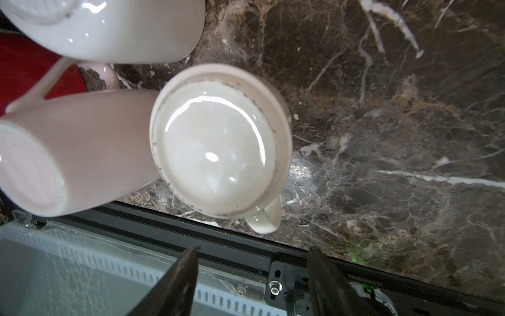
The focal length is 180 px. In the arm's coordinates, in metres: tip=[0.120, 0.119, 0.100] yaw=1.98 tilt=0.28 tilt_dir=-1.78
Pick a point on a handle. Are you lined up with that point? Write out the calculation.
Handle: pixel (53, 75)
Going straight down, the gripper lands at: (258, 225)
Gap right in the picture ≈ -0.140 m
Gap up in the picture ≈ 0.090 m
Picture right, in the arm's axes = (cos(yaw), sin(yaw)) = (cos(1.98), sin(1.98)) = (-0.398, 0.917)
Picture up, in the arm's axes = (-sin(yaw), cos(yaw)) = (-0.917, -0.398)
Move = gap right · picture right + gap up · picture up = -0.140 · (-0.398, 0.917) + 0.090 · (-0.917, -0.398) = (-0.027, -0.164) m
Target = tip + move = (0.120, 0.119) + (-0.027, -0.164) = (0.093, -0.045) m
Distance to move = √((-0.027)² + (-0.164)²) = 0.166 m
Lined up (within 0.02 m)? 0.166 ≥ 0.02, so no
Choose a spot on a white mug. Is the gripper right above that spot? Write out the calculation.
White mug: pixel (76, 159)
Going straight down, the gripper lands at: (258, 225)
Gap right in the picture ≈ -0.095 m
Gap up in the picture ≈ 0.047 m
Picture right, in the arm's axes = (cos(yaw), sin(yaw)) = (cos(1.98), sin(1.98)) = (-0.398, 0.917)
Picture up, in the arm's axes = (-sin(yaw), cos(yaw)) = (-0.917, -0.398)
Move = gap right · picture right + gap up · picture up = -0.095 · (-0.398, 0.917) + 0.047 · (-0.917, -0.398) = (-0.005, -0.106) m
Target = tip + move = (0.120, 0.119) + (-0.005, -0.106) = (0.115, 0.013) m
Distance to move = √((-0.005)² + (-0.106)²) = 0.106 m
Lined up (within 0.02 m)? 0.106 ≥ 0.02, so no
